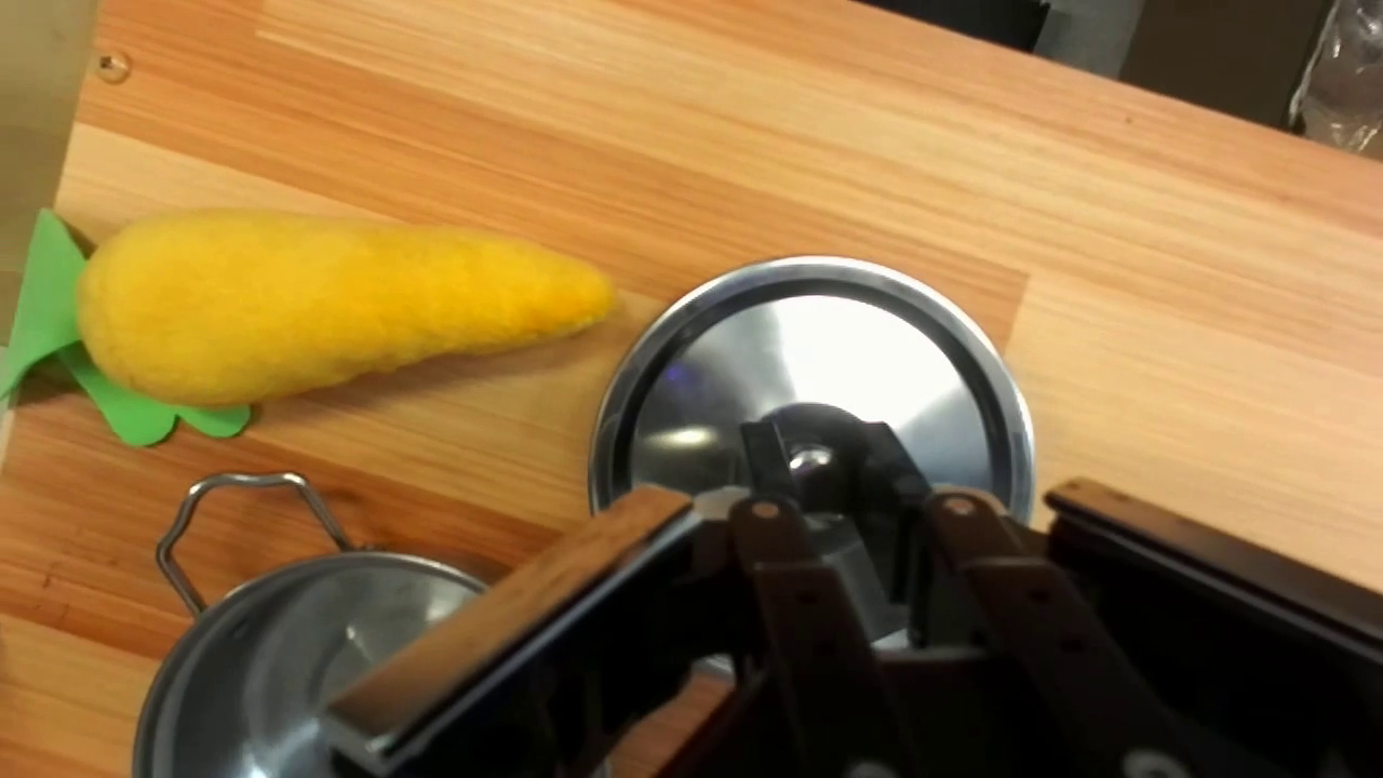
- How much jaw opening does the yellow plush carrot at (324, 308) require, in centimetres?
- Looks like 3.4 cm.
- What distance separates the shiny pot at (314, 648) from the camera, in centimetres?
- It's roughly 18.7 cm from the lens.
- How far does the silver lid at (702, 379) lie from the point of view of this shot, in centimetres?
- 18.0 cm from the camera.
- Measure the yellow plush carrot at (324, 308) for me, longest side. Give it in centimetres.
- Estimated 10.2 cm.
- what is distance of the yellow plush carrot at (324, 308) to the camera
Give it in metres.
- That's 0.158 m.
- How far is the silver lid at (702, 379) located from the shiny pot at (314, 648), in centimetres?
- Straight line: 11.1 cm.
